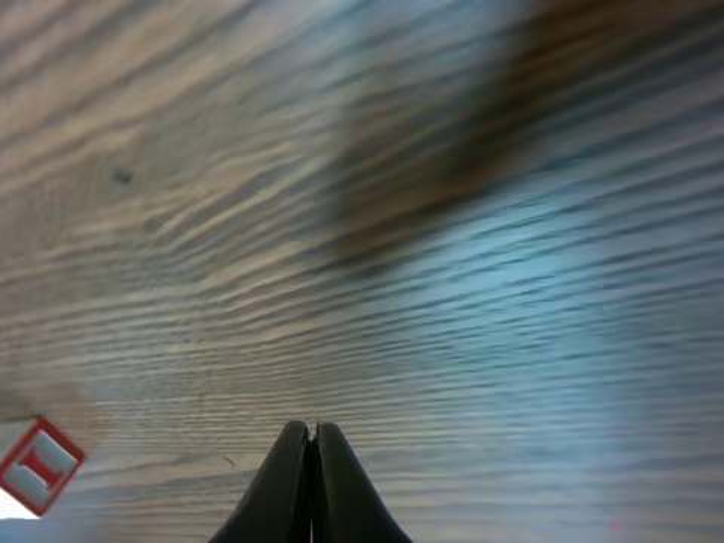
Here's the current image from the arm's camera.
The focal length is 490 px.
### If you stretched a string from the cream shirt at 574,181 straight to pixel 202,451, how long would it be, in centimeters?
I can't find the cream shirt in this picture.

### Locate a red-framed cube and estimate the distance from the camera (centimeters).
35,462, 19.3 cm

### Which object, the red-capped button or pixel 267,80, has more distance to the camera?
I don't see the red-capped button anywhere in the frame.

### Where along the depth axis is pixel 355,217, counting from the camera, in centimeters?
That's 10.0 cm.

